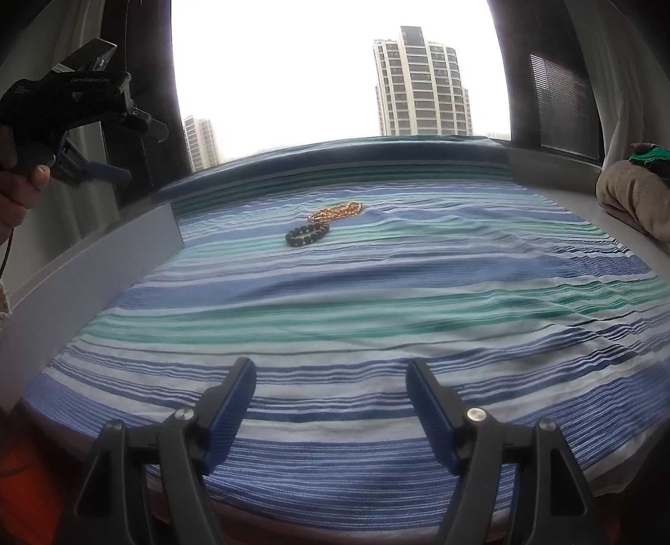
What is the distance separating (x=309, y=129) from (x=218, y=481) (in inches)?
38.97

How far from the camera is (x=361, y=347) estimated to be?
18.9 centimetres

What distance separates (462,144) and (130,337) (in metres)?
0.885

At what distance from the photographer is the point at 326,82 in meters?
0.781

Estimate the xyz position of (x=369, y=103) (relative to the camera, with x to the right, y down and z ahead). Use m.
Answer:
(0.127, -0.608, 0.809)

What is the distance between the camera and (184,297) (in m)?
0.295

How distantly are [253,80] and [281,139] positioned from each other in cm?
27.5

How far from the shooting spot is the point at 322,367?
17.6 centimetres

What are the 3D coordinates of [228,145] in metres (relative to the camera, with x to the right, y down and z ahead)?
(-0.402, -0.493, 0.881)

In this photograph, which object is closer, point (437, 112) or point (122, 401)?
point (122, 401)

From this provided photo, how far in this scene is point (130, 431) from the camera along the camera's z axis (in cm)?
5.5

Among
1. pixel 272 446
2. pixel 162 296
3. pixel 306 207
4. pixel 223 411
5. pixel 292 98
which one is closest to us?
pixel 223 411

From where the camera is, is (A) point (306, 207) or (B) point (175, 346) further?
(A) point (306, 207)

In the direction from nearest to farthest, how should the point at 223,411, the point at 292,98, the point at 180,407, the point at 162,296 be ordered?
1. the point at 223,411
2. the point at 180,407
3. the point at 162,296
4. the point at 292,98

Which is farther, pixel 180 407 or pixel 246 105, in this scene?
pixel 246 105

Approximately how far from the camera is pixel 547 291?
20.5cm

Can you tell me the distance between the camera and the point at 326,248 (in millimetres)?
356

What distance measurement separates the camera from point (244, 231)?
48.6 cm

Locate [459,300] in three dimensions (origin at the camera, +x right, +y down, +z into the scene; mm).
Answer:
(111, 24, 218)

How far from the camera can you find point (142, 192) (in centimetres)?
91.2

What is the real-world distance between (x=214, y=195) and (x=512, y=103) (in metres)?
1.127

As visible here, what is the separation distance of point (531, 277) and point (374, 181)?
0.568 meters

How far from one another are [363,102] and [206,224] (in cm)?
67.6
